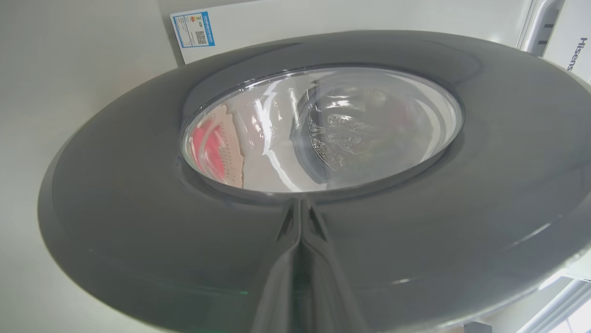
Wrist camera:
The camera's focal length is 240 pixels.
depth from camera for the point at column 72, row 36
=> About 386 mm.
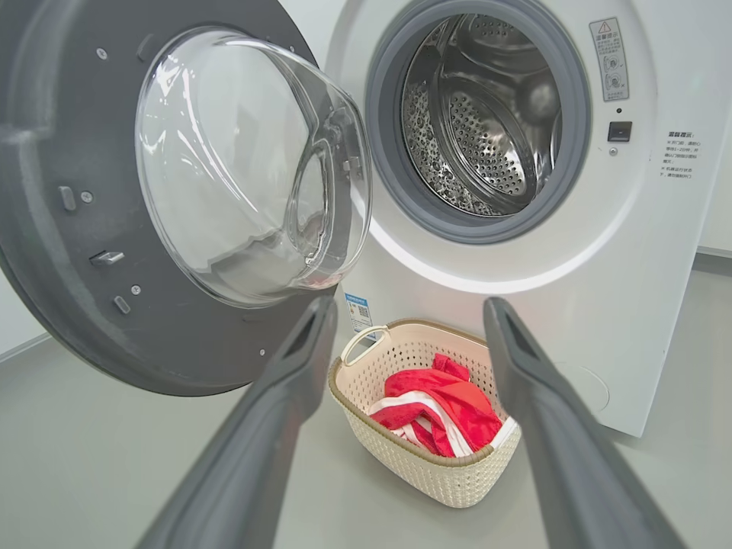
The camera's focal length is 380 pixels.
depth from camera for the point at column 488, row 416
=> About 481 mm.
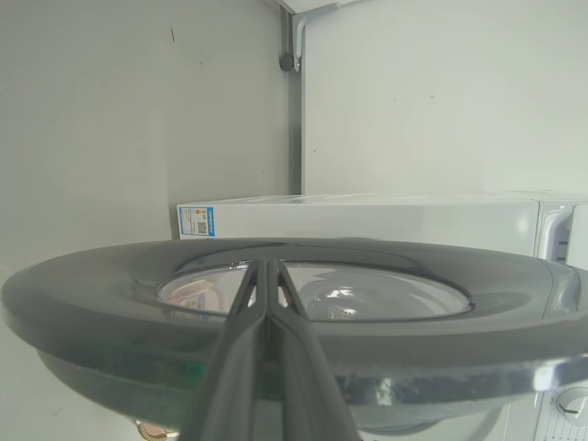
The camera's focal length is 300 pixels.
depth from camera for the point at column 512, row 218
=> About 385 mm.
